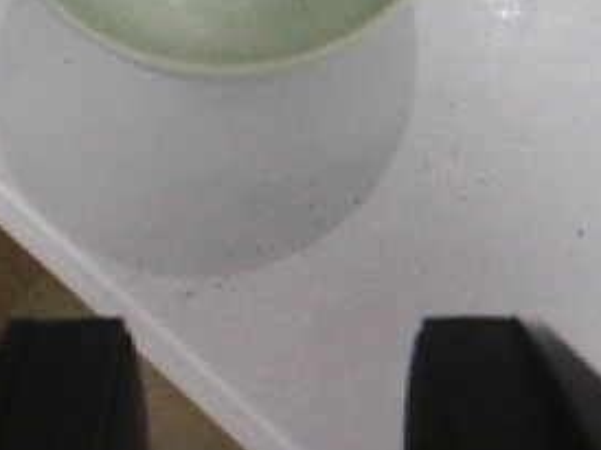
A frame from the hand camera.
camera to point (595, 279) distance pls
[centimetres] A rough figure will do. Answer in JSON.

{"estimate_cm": 32}

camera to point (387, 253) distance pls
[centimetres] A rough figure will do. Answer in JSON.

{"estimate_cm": 33}

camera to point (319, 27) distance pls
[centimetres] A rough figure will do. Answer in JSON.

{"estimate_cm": 33}

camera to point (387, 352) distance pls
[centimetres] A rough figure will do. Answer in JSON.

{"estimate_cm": 32}

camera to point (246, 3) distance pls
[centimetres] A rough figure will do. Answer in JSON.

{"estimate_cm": 34}

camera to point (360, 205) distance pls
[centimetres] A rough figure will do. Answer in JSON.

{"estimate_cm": 33}

